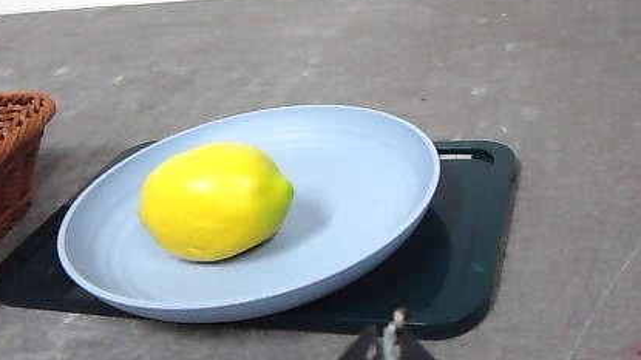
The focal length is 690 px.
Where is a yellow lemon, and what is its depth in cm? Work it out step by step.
Location: (215, 201)
Edges: (150, 233), (279, 169)
Apparent size = √((279 − 150)² + (233 − 169)²) = 144 px
True size ≈ 7.1 cm
Distance from the camera = focal length × true size / apparent size = 690 × 7.1 / 144 = 34.0 cm
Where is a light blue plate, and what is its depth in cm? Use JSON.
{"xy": [359, 172], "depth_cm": 40.8}
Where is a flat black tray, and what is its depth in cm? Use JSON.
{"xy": [473, 229], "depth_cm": 35.7}
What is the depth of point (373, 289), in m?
0.330
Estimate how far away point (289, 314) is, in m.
0.322
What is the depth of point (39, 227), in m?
0.412
